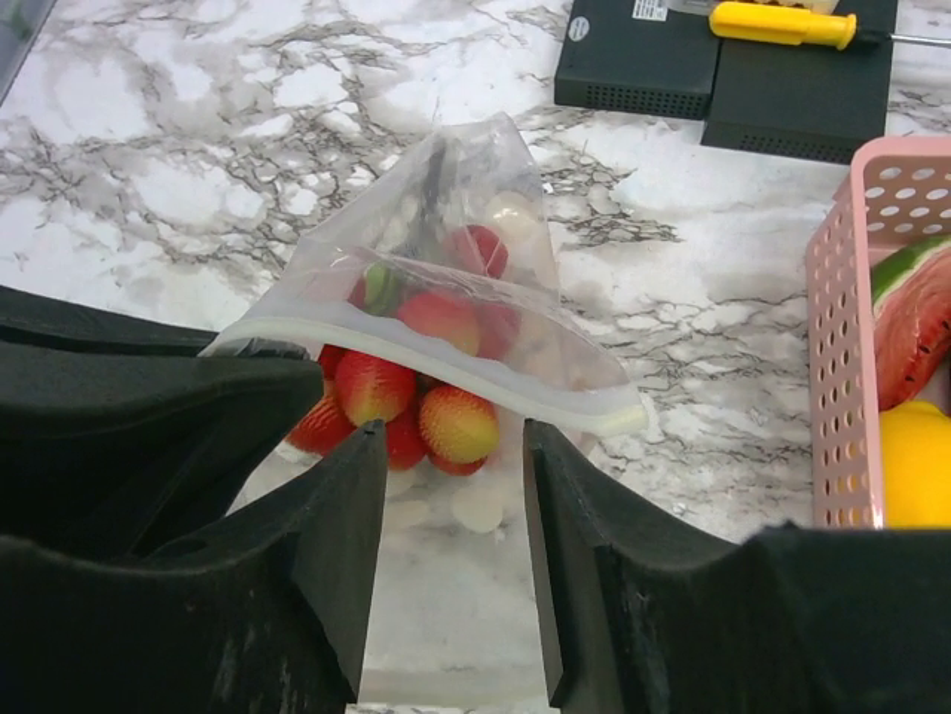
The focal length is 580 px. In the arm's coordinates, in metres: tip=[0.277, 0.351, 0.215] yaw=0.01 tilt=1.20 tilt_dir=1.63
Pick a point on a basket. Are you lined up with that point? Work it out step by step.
Basket: pixel (893, 201)
Going straight down, the gripper lands at: (526, 505)
Offset right in the image ≈ 0.205 m
Offset up in the image ≈ 0.144 m
Image right, in the arm's axes = (cos(yaw), sin(yaw)) = (cos(0.01), sin(0.01)) = (1.000, 0.010)
Image up, in the arm's axes = (-sin(yaw), cos(yaw)) = (-0.010, 1.000)
Move = offset right × image right + offset up × image up = 0.205 × (1.000, 0.010) + 0.144 × (-0.010, 1.000) = (0.204, 0.146) m
Goal = tip + move = (0.277, 0.351) + (0.204, 0.146) = (0.481, 0.497) m
Length of the move = √(0.204² + 0.146²) = 0.251 m
Lined up (within 0.02 m)? 0.251 ≥ 0.02, so no
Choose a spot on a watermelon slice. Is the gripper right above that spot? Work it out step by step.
Watermelon slice: pixel (913, 278)
Going straight down, the gripper lands at: (526, 505)
Offset right in the image ≈ 0.206 m
Offset up in the image ≈ 0.101 m
Image right, in the arm's axes = (cos(yaw), sin(yaw)) = (cos(0.01), sin(0.01)) = (1.000, 0.010)
Image up, in the arm's axes = (-sin(yaw), cos(yaw)) = (-0.010, 1.000)
Move = offset right × image right + offset up × image up = 0.206 × (1.000, 0.010) + 0.101 × (-0.010, 1.000) = (0.205, 0.103) m
Goal = tip + move = (0.277, 0.351) + (0.205, 0.103) = (0.482, 0.454) m
Length of the move = √(0.205² + 0.103²) = 0.229 m
Lined up (within 0.02 m)? 0.229 ≥ 0.02, so no
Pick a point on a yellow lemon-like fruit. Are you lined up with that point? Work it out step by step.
Yellow lemon-like fruit: pixel (916, 430)
Going straight down, the gripper lands at: (526, 505)
Offset right in the image ≈ 0.185 m
Offset up in the image ≈ 0.022 m
Image right, in the arm's axes = (cos(yaw), sin(yaw)) = (cos(0.01), sin(0.01)) = (1.000, 0.010)
Image up, in the arm's axes = (-sin(yaw), cos(yaw)) = (-0.010, 1.000)
Move = offset right × image right + offset up × image up = 0.185 × (1.000, 0.010) + 0.022 × (-0.010, 1.000) = (0.185, 0.024) m
Goal = tip + move = (0.277, 0.351) + (0.185, 0.024) = (0.462, 0.375) m
Length of the move = √(0.185² + 0.024²) = 0.187 m
Lined up (within 0.02 m)? 0.187 ≥ 0.02, so no
